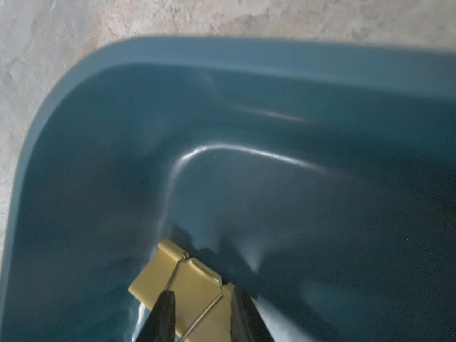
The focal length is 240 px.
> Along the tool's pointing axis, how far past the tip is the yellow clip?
Approx. 0.5 inches.
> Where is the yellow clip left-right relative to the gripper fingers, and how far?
0.5 inches to the left.
